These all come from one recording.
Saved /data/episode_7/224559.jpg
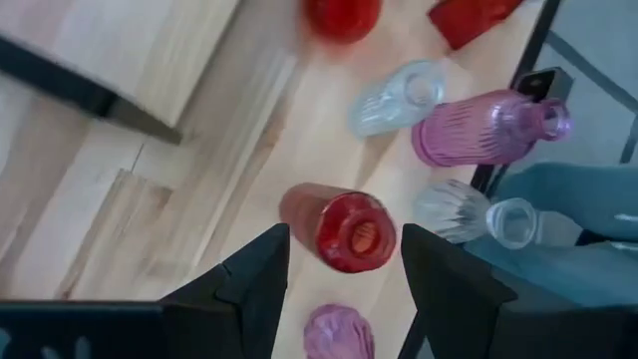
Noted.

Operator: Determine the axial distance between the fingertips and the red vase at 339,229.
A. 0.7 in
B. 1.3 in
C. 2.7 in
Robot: C
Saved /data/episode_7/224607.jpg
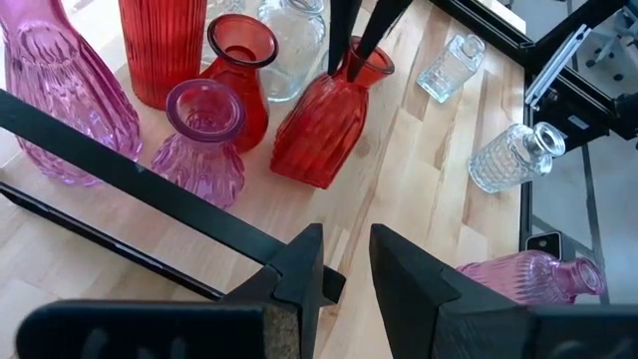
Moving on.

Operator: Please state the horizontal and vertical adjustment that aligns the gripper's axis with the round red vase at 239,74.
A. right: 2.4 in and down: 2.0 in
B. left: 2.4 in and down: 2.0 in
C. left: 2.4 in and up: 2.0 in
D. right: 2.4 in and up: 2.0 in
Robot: C
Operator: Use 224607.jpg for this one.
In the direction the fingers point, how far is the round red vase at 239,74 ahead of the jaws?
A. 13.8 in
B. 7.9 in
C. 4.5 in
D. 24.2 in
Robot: C
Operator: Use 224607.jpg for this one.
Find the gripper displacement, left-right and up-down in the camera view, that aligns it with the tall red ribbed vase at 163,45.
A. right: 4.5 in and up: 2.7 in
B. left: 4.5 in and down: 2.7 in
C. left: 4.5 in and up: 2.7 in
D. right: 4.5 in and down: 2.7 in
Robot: C
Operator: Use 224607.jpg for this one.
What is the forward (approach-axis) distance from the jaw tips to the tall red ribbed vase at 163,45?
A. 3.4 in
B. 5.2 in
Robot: B
